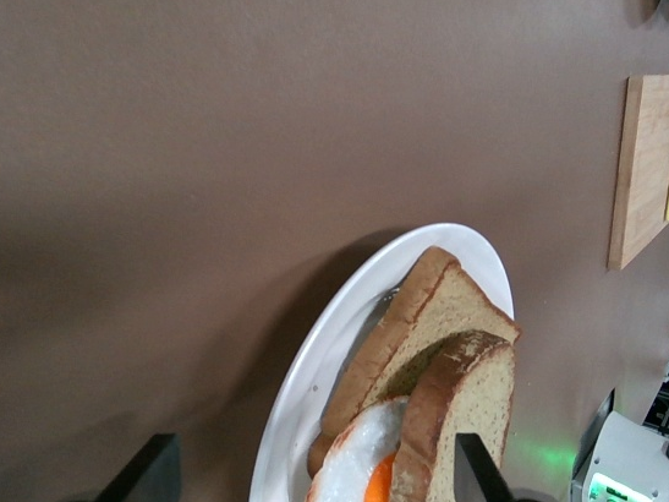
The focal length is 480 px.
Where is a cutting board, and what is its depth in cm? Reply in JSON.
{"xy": [650, 134], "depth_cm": 60.9}
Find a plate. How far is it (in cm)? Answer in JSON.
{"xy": [279, 480], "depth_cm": 19.9}
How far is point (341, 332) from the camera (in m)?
0.218
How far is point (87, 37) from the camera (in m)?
0.139
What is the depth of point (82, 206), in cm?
14.6
